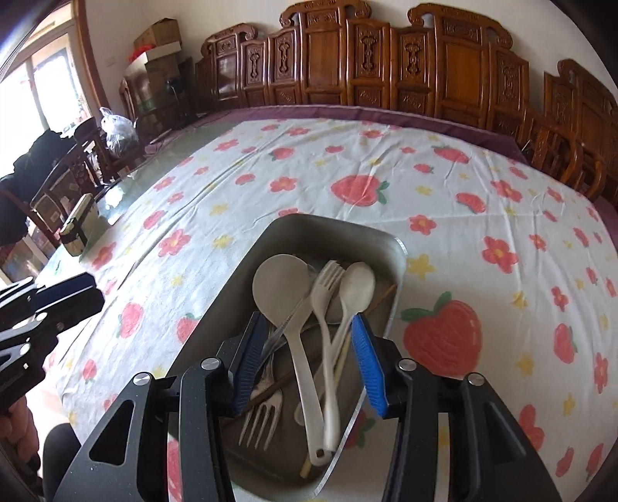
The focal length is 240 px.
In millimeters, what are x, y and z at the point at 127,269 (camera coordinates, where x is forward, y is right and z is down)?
(283, -271, 13)

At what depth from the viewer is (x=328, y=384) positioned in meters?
0.151

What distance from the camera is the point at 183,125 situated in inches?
49.47

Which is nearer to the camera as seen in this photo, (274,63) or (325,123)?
(325,123)

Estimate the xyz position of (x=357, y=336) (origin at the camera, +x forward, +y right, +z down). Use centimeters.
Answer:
(10.9, 2.4, 3.7)

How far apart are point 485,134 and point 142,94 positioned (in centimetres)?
213.2

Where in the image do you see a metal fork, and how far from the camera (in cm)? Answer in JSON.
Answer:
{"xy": [264, 414], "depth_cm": 15.5}

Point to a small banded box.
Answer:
(75, 231)

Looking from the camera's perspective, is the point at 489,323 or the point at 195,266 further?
the point at 195,266

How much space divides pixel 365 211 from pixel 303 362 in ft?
0.658

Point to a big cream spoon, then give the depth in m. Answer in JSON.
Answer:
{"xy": [279, 285], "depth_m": 0.191}

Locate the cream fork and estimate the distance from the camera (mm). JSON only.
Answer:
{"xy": [320, 301], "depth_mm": 193}

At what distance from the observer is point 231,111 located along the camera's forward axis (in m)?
1.269

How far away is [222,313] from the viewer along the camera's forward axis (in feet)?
0.570

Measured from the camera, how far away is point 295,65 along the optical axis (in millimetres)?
986

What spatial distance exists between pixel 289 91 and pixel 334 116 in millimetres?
459

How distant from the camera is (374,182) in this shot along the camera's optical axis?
0.328 m

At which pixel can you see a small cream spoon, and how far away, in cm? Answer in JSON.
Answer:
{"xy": [357, 285], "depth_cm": 19.8}

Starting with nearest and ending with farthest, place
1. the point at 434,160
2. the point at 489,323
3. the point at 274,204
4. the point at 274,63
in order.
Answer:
the point at 489,323 → the point at 274,204 → the point at 434,160 → the point at 274,63

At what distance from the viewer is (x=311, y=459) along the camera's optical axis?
0.398ft

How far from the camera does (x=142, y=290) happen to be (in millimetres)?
252

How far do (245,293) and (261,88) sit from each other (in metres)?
1.457

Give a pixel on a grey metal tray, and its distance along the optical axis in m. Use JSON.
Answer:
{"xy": [398, 247], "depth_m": 0.180}
